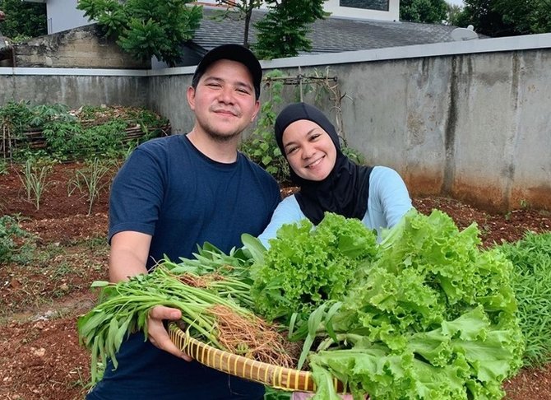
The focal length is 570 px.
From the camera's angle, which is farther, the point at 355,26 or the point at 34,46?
the point at 355,26

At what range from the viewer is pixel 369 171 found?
90.1 inches

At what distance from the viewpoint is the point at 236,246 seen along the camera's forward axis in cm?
221

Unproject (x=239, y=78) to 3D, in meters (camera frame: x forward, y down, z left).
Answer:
(2.25, -0.48, 0.14)

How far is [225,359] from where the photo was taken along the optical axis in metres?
1.36

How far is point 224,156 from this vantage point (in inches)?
88.7

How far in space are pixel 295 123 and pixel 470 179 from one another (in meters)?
5.05

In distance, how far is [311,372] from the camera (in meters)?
1.31

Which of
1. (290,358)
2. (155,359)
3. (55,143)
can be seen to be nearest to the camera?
(290,358)

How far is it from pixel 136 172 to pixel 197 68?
0.54m

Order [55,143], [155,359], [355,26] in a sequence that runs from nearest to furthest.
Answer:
[155,359]
[55,143]
[355,26]

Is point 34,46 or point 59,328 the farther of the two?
point 34,46

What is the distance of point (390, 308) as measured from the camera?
1.33m

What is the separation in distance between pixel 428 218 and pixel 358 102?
6.76 metres

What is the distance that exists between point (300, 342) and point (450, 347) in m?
0.38

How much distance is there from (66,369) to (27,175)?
15.0ft

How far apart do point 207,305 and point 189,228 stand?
0.64 m

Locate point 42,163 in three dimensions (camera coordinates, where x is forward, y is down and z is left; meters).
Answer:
(10.73, -0.69, 4.42)

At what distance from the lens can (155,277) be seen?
1.71 m

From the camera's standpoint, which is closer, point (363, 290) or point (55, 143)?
point (363, 290)

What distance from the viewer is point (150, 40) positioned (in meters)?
12.6

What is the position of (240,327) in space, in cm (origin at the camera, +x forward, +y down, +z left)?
(147, 33, 9)

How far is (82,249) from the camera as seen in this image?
244 inches
